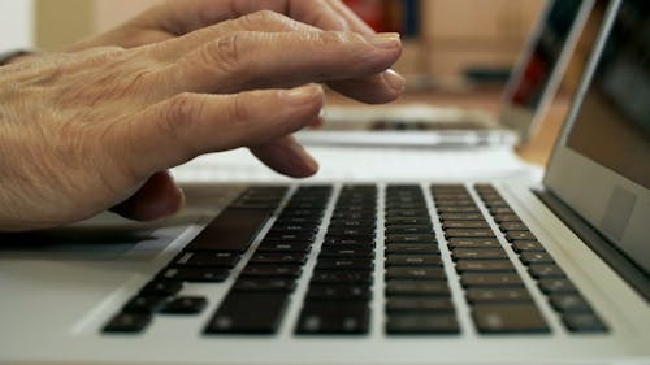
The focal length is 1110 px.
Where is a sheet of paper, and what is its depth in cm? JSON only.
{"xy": [368, 165], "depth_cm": 50.9}
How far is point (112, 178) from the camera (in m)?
0.302
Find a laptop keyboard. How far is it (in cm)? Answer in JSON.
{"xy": [356, 263], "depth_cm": 28.5}
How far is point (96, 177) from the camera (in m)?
0.303
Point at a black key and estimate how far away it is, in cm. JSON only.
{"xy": [232, 230], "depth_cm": 32.1}
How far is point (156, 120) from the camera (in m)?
0.293
